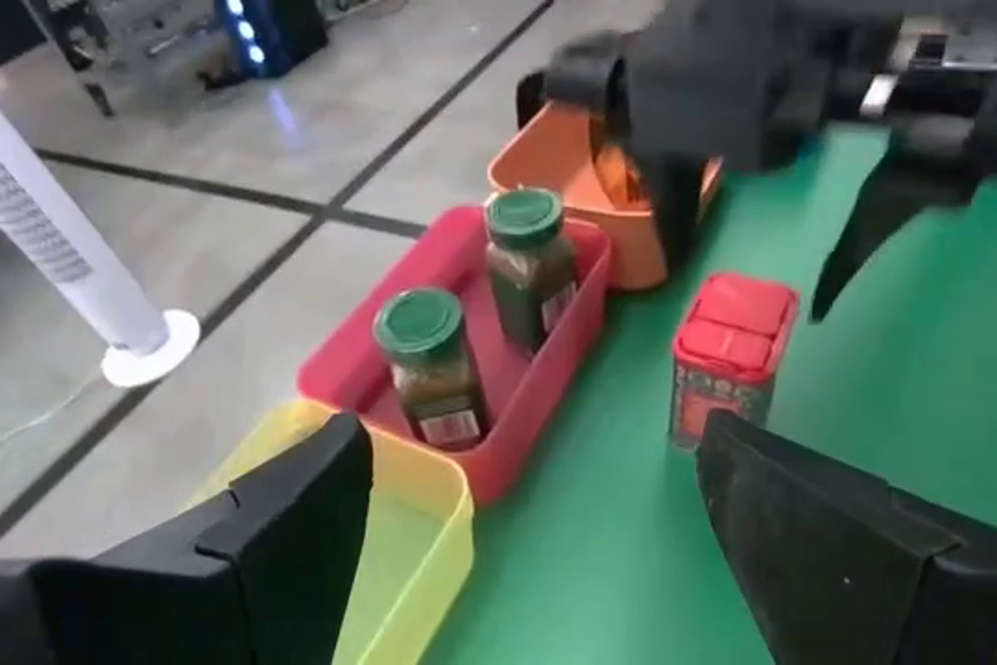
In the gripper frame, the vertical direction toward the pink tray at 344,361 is down.
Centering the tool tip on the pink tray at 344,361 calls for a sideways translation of 9.4 centimetres to the left.
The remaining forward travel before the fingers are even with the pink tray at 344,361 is 24.8 centimetres.
